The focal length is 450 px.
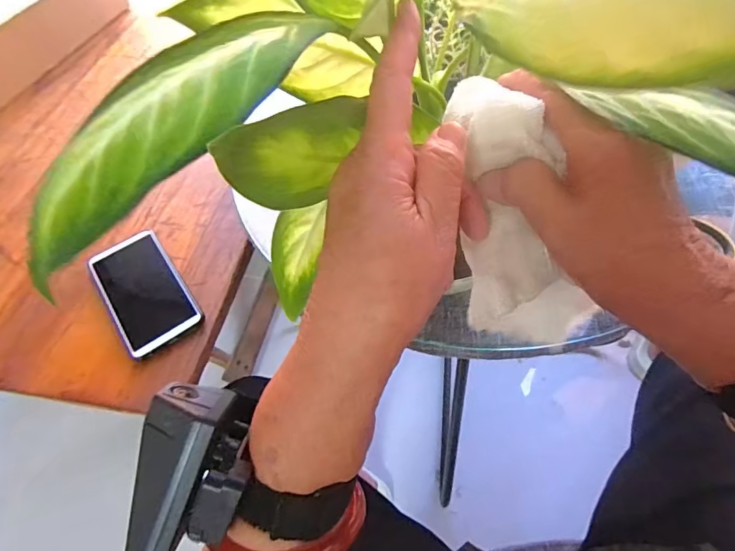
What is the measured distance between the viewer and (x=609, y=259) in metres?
0.188

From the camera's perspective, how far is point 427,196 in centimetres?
17.5

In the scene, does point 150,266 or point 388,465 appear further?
point 388,465

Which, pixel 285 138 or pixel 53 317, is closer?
pixel 285 138

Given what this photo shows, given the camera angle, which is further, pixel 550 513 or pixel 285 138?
pixel 550 513

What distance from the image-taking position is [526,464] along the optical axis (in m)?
0.803

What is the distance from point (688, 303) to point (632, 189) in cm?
5.4

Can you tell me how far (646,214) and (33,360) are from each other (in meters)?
0.546

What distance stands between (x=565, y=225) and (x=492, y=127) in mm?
58

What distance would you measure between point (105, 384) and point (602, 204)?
17.96 inches

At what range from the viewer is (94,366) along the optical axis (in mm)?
458

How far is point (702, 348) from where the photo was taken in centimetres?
18.0

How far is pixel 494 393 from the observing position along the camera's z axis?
0.857m

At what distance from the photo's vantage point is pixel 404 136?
0.596ft

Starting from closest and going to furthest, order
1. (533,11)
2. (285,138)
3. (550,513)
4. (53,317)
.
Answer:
(533,11) < (285,138) < (53,317) < (550,513)

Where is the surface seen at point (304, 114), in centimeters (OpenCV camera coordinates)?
(-2.5, -6.4, 17.9)

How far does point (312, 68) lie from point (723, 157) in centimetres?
20.4

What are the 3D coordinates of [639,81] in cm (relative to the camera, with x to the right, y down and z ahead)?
(8.2, -5.8, 12.8)

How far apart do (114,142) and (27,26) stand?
786 millimetres

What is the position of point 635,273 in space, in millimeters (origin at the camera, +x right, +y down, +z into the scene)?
(116, -1, 185)

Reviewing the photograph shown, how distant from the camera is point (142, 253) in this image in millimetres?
533

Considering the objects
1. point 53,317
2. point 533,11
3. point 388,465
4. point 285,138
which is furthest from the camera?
point 388,465

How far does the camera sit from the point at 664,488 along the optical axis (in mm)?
446
